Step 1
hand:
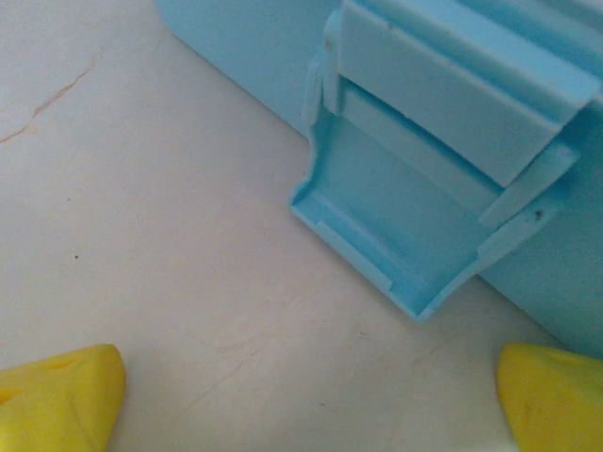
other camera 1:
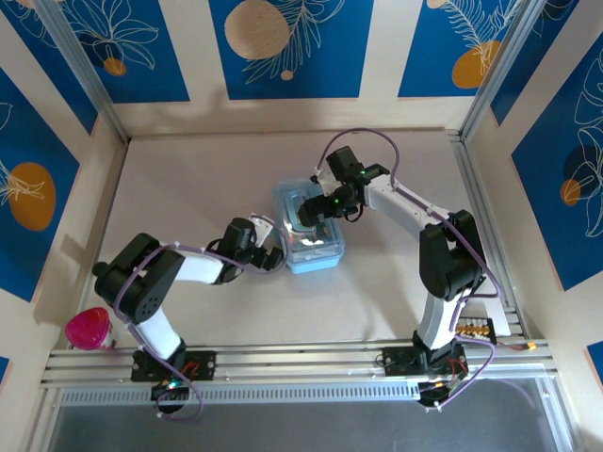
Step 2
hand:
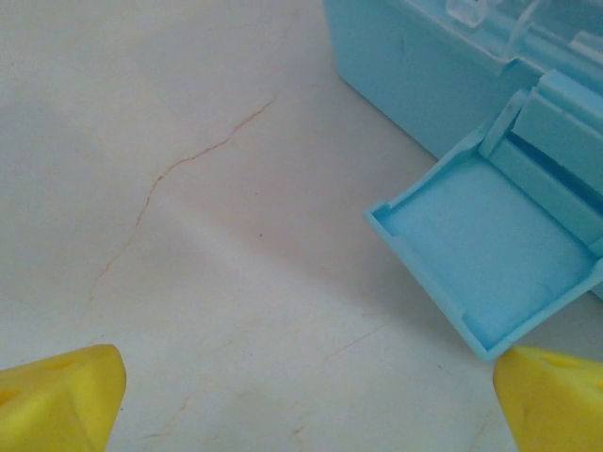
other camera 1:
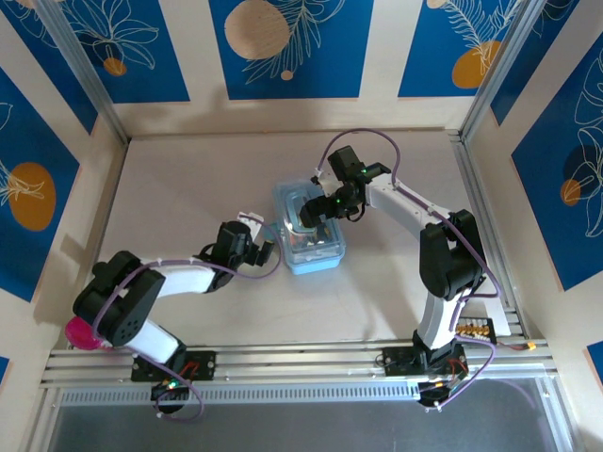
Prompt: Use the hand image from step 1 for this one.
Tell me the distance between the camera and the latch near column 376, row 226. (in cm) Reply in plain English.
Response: 10 cm or so.

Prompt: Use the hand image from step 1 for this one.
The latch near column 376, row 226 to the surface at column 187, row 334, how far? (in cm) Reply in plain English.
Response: The distance is about 6 cm.

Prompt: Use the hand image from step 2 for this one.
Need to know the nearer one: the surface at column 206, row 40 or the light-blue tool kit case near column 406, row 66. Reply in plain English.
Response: The light-blue tool kit case near column 406, row 66 sits closer.

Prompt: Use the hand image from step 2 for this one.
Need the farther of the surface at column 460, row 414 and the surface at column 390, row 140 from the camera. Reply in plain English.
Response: The surface at column 390, row 140, I'd say.

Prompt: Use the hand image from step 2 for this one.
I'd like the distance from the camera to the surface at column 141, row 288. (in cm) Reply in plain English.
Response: That's 16 cm.

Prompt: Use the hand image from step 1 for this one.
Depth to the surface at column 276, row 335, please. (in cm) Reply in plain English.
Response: I'd say 10 cm.

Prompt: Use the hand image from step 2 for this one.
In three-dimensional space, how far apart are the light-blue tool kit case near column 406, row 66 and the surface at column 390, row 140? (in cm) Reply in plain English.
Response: ~4 cm

